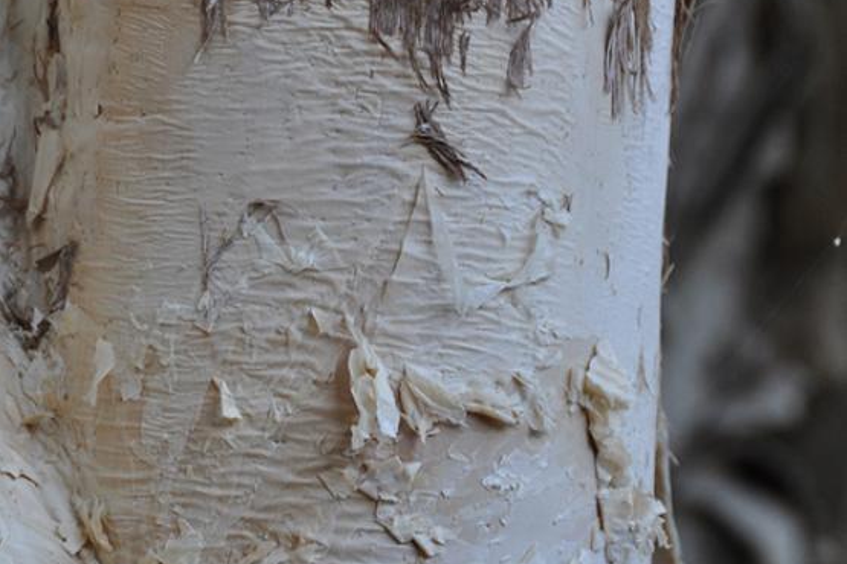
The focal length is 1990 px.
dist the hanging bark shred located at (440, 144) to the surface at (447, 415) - 88 millimetres
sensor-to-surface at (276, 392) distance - 644 millimetres
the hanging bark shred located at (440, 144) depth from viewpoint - 648 millimetres
